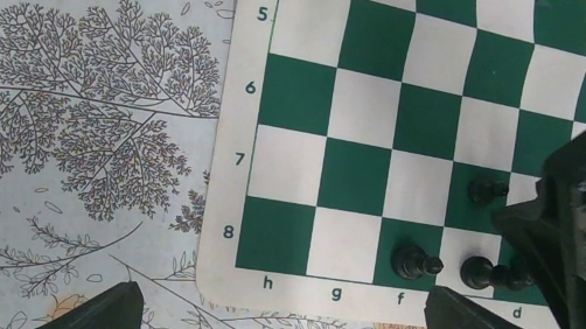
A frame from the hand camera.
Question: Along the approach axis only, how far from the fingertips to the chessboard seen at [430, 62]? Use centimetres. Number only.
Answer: 16.8

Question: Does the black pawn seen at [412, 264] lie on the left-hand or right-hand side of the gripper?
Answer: right

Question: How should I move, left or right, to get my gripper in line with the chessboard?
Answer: right

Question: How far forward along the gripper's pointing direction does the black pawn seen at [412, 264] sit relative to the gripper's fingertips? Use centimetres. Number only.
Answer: 7.7

